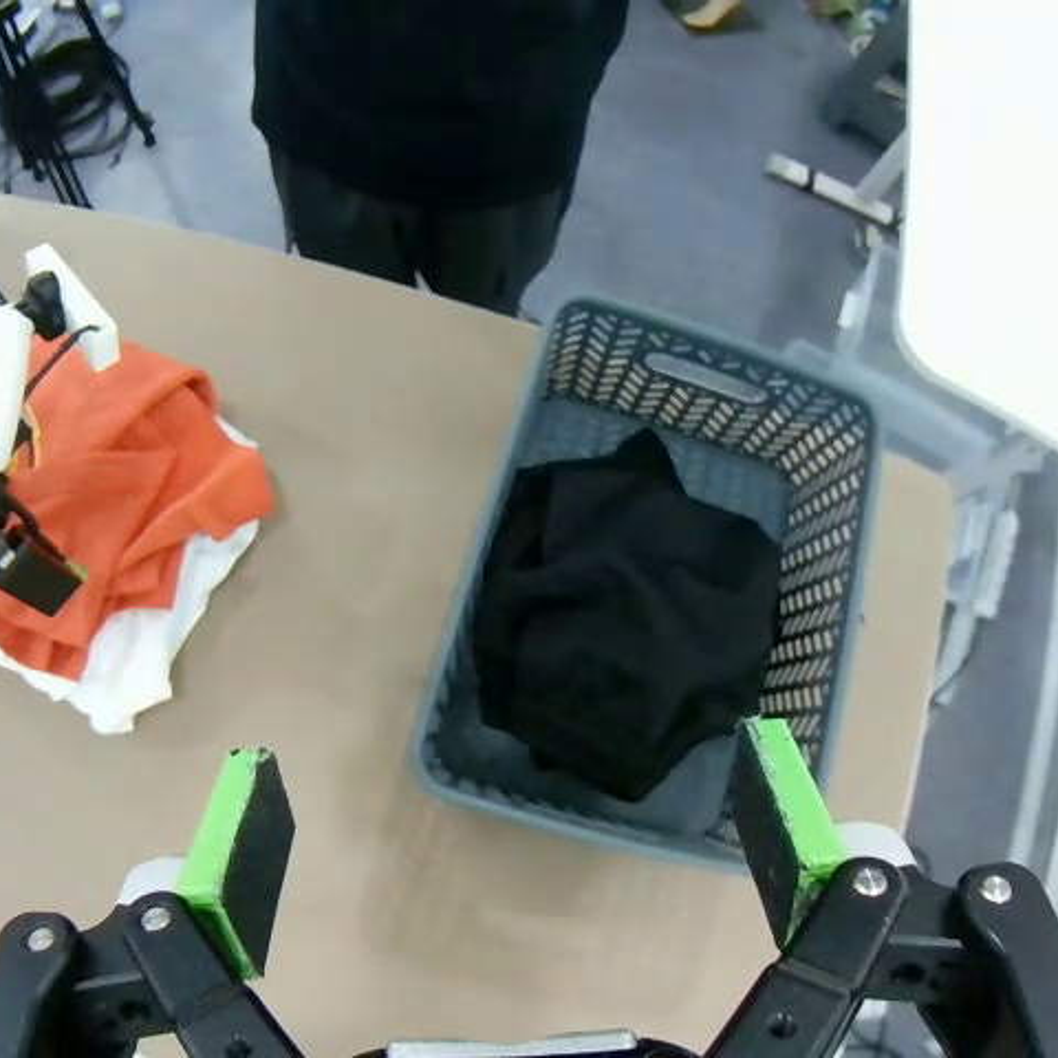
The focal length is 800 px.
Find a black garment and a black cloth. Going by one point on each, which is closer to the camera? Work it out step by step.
Black garment: at (446, 104), depth ≈ 59.3 cm
Black cloth: at (627, 596), depth ≈ 40.3 cm
Comparison: 40.3 < 59.3
Answer: black cloth
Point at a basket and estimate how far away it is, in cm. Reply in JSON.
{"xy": [770, 441], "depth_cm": 55.7}
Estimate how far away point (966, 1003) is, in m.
0.083
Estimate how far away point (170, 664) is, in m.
0.493
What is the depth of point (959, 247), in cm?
70.0
